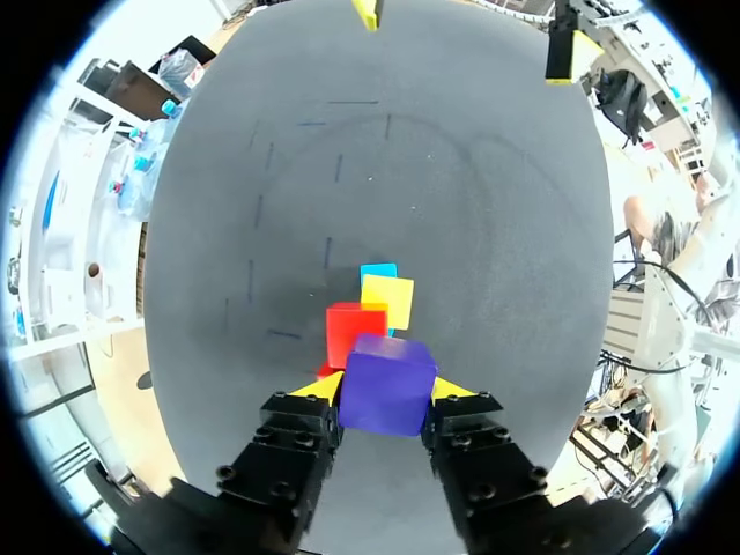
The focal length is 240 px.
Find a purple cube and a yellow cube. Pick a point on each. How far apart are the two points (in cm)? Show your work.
Purple cube: pixel (391, 370), depth: about 8.0 cm
Yellow cube: pixel (382, 289), depth: about 14.4 cm
Offset in the image plane: about 2.6 cm
Depth offset = 14.4 - 8.0 = 6.4 cm
Distance = sqrt(offset in the image plane^2 + depth offset^2) = sqrt(2.6^2 + 6.4^2) = 6.9 cm
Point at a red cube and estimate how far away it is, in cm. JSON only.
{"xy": [348, 318], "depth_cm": 11.5}
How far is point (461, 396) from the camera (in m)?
0.081
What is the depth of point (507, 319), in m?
0.234
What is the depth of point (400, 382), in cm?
8.0
